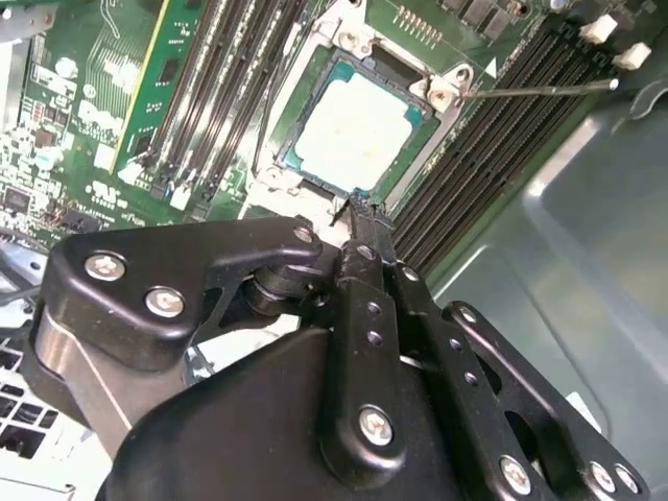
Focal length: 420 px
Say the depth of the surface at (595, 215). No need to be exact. 7 in.
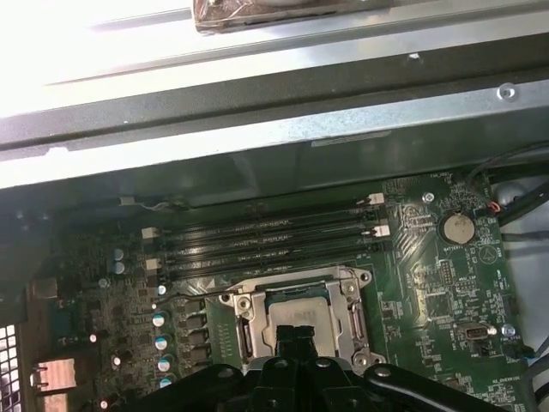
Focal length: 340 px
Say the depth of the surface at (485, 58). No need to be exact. 3 in.
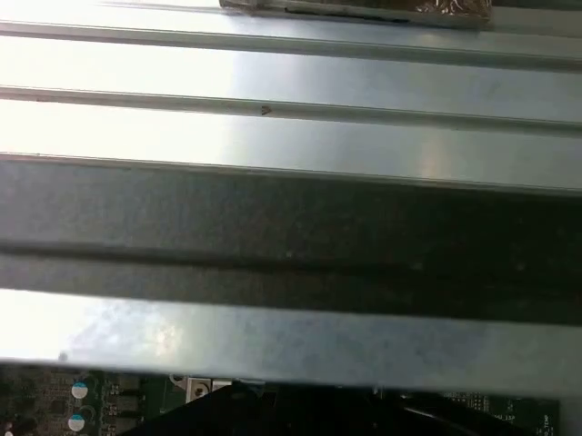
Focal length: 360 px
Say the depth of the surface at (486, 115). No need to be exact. 8 in.
